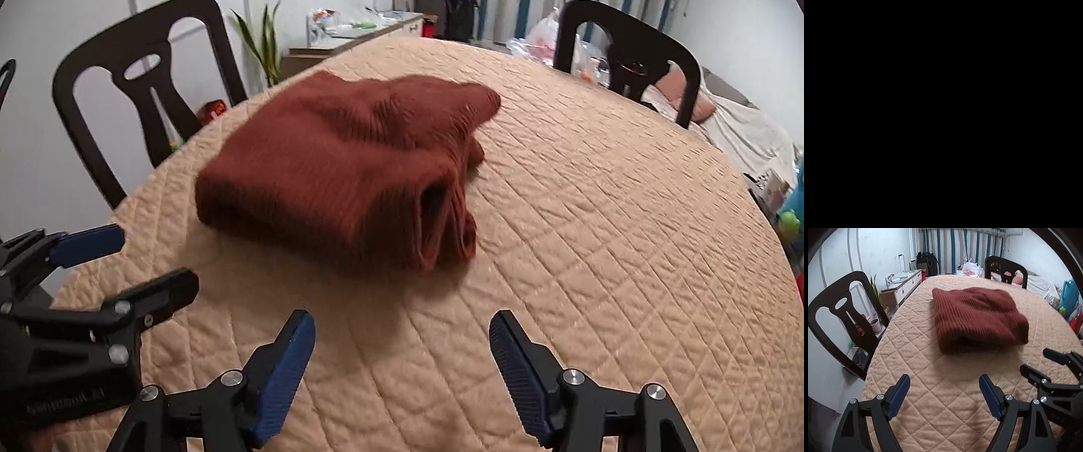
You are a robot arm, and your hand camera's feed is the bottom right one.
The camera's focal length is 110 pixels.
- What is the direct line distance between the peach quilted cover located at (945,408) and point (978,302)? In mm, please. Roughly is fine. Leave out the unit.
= 196
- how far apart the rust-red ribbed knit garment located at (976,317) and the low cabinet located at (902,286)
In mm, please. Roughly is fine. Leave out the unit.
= 1872
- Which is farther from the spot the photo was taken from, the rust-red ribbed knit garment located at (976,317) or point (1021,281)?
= point (1021,281)
